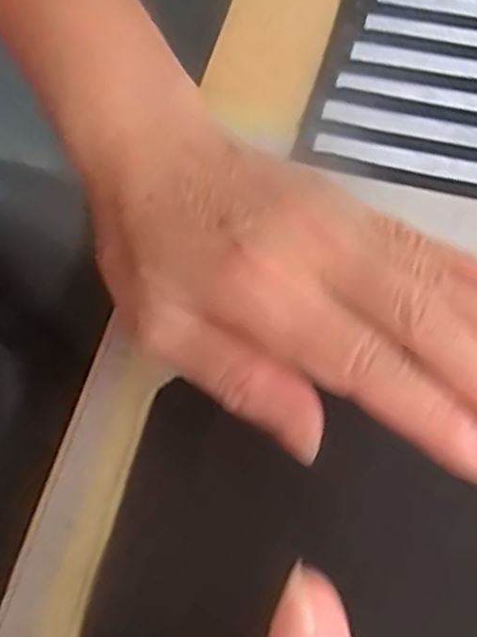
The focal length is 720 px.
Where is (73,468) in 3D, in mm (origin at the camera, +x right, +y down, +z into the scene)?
(-61, 55, 288)

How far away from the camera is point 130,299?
23.2 centimetres

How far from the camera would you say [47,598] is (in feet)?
0.884

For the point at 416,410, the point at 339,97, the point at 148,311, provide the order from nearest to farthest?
the point at 416,410, the point at 148,311, the point at 339,97

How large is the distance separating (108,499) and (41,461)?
0.110m

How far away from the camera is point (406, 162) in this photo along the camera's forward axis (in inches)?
12.90

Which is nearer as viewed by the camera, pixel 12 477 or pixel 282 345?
pixel 282 345

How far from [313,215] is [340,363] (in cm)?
4.6

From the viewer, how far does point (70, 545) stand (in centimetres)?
27.7

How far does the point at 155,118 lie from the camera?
0.810 feet

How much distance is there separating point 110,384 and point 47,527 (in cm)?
5.5

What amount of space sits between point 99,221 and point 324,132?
0.464ft

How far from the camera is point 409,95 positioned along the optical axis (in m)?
0.343

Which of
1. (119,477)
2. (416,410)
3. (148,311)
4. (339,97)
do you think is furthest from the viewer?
(339,97)

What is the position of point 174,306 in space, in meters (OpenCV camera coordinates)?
(-0.019, -0.005, 0.224)

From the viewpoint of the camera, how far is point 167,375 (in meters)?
0.295

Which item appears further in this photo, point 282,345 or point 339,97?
point 339,97

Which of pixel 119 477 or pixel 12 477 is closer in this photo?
pixel 119 477

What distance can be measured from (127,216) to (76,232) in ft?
0.759

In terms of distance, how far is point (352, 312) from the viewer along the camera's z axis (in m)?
0.207

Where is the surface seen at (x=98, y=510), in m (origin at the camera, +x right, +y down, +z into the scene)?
(-0.050, 0.069, 0.282)

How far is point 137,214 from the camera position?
9.15 inches

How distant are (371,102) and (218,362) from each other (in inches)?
7.23
